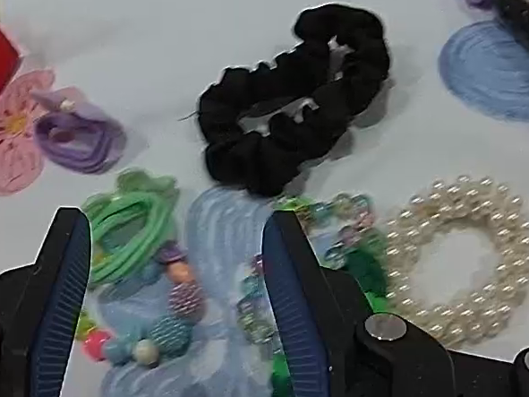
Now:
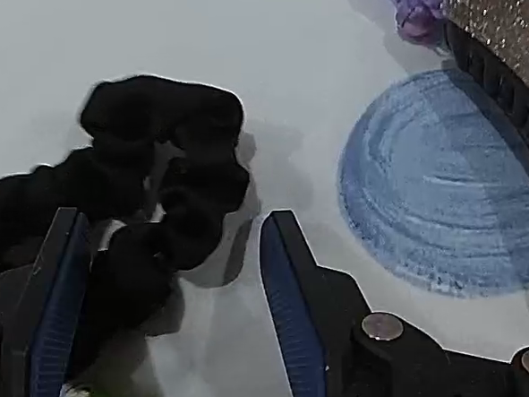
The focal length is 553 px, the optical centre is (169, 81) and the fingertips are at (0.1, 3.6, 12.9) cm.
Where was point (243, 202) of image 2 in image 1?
[388, 75]
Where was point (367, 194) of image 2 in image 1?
[455, 75]
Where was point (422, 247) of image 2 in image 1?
[488, 99]
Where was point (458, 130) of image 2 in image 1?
[503, 48]
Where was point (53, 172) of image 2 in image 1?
[268, 66]
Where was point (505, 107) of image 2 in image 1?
out of view
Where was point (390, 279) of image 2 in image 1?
[470, 112]
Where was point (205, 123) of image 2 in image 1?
[366, 31]
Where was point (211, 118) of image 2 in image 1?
[369, 29]
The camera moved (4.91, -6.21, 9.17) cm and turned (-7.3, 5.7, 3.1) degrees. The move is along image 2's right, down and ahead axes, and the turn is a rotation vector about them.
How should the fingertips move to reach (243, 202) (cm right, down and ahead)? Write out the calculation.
Match in image 1: (388, 75)
Lens distortion: large, but it has little effect on this depth
Without the rotation = (388, 75) rotated by (7.3, -5.7, -3.1) degrees = (326, -5)
Parallax in y = -5 − 202 = -207 px
Pixels from centre = -5 − 81 = -86 px
Depth = (focal length × move down − pixels from centre × move ahead) / parallax = (553 × (-6.21) − (-86) × 9.17) / (-207) = (-3434.13 − (-788.62)) / (-207) = -2645.51 / (-207) = 12.8 cm
Right of the camera = (x − centre x) × depth / focal length = (243 − 169) × 12.8 / 553 = 1.7 cm
Down from the camera = (y − centre y) × depth / focal length = (202 − 81) × 12.8 / 553 = 2.8 cm
From the fingertips = (right, down, depth) − fingertips = (1.7, 2.8, 12.8) − (0.1, 3.6, 12.9) = (1.6, -0.8, -0.1) cm
If I closed now, would that point be between the fingertips? yes
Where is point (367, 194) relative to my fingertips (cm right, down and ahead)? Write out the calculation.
Match in image 1: (455, 75)
Lens distortion: large, but it has little effect on this depth
Without the rotation = (455, 75) rotated by (7.3, -5.7, -3.1) degrees = (389, -8)
Parallax in y = -8 − 194 = -202 px
Pixels from centre = -8 − 81 = -89 px
Depth = (focal length × move down − pixels from centre × move ahead) / parallax = (553 × (-6.21) − (-89) × 9.17) / (-202) = (-3434.13 − (-816.13)) / (-202) = -2618 / (-202) = 13.0 cm
Right of the camera ≈ 4.9 cm
Down from the camera ≈ 2.8 cm
From the fingertips = (right, down, depth) − fingertips = (4.9, 2.8, 13.0) − (0.1, 3.6, 12.9) = (4.8, -0.8, 0.1) cm
If I closed now, would that point be between the fingertips? maybe
